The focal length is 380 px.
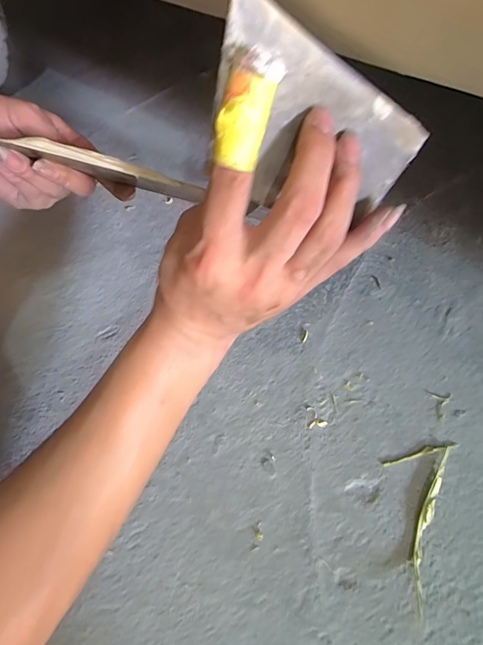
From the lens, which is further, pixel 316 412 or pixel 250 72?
pixel 316 412

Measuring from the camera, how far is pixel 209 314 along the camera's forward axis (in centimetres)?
21.7

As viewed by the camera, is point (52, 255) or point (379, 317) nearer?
point (379, 317)

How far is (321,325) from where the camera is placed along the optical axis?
40.0cm

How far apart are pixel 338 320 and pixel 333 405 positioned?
0.313 feet

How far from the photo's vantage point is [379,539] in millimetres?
293

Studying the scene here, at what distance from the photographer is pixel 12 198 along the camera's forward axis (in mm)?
325

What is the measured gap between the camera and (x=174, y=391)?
9.47 inches

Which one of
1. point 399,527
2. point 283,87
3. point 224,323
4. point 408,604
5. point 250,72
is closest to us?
point 250,72

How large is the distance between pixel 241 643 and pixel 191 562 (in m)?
0.062

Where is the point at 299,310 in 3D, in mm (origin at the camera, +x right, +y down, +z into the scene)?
(63, -13, 412)

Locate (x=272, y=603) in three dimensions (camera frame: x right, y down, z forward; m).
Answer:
(0.023, 0.205, 0.276)

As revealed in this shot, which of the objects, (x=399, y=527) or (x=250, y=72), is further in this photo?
(x=399, y=527)

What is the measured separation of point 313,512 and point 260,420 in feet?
0.289

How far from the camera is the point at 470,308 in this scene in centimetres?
39.9

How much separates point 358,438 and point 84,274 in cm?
36.2

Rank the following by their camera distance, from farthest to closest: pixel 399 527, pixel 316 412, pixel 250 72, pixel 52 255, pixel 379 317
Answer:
pixel 52 255 → pixel 379 317 → pixel 316 412 → pixel 399 527 → pixel 250 72

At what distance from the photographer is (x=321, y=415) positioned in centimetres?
35.0

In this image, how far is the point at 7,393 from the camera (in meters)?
0.384

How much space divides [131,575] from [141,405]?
0.157 meters

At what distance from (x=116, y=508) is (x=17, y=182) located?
0.253 m

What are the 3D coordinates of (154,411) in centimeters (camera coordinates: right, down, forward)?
(-5.4, 5.5, 23.6)

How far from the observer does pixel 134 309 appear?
0.431 m
